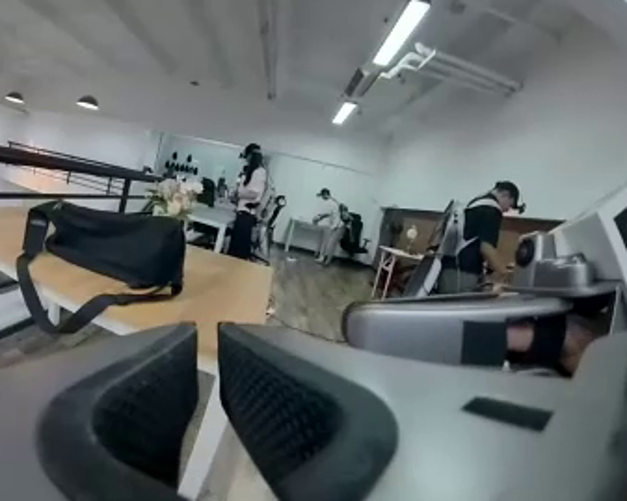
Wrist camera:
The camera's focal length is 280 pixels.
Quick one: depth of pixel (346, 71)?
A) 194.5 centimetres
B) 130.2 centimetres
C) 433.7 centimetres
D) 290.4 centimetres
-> C
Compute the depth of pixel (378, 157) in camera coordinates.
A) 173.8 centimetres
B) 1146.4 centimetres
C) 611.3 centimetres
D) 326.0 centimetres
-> C
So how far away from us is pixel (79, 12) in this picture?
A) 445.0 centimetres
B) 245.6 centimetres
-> B
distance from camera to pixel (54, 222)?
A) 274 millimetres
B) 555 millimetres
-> B
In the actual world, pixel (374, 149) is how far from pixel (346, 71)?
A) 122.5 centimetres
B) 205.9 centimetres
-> B
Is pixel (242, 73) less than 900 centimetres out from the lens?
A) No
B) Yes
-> B
